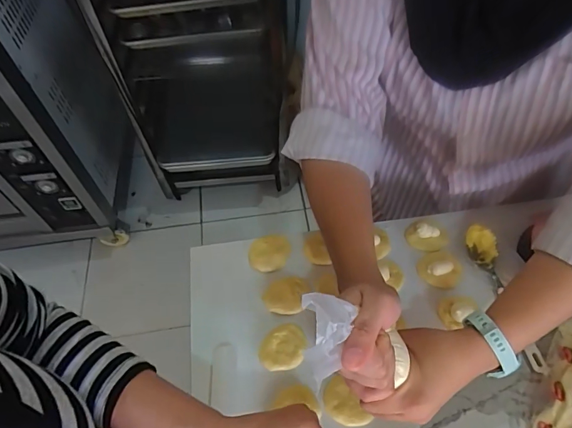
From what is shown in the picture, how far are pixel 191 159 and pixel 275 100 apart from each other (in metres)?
0.34

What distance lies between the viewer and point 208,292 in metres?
0.50

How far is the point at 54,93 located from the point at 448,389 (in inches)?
45.46

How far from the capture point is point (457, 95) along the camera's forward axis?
0.44 m

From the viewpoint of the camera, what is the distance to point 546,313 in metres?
0.32

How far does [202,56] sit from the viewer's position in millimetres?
1139

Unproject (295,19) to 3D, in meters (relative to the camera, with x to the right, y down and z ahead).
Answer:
(0.027, -0.491, 1.017)

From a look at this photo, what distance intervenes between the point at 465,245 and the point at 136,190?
55.20 inches

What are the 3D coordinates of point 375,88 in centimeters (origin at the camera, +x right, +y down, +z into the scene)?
(10.4, -14.5, 45.8)

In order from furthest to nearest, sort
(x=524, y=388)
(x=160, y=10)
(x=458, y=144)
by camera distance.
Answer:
(x=160, y=10) > (x=458, y=144) > (x=524, y=388)

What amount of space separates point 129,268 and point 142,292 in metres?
0.11

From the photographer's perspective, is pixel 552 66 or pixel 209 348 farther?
pixel 209 348

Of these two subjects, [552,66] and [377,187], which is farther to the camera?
[377,187]

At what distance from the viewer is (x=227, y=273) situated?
0.51m

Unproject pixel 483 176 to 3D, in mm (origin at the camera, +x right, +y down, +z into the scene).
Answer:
(259, -49, 509)

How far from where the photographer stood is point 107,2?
0.97 meters

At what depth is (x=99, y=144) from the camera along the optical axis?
1266 millimetres

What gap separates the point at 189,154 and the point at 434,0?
107.4cm

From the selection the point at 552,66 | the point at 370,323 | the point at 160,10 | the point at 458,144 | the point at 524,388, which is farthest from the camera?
the point at 160,10

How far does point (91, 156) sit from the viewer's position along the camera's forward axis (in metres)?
1.27

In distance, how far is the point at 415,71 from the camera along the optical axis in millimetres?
449

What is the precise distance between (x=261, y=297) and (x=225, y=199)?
112.1 centimetres
